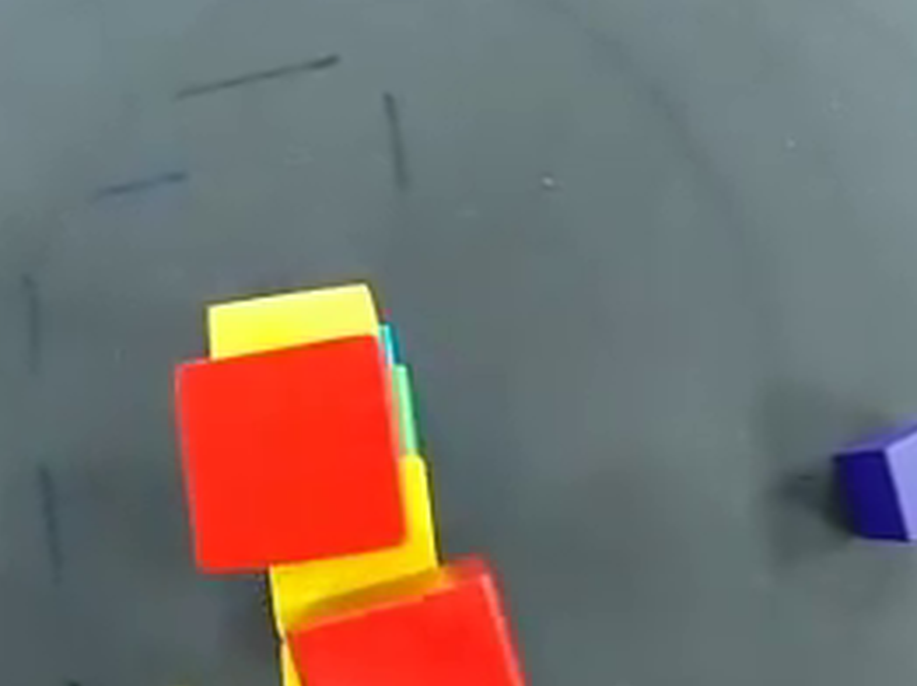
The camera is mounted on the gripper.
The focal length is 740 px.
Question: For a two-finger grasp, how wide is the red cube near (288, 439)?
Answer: 0.030 metres.

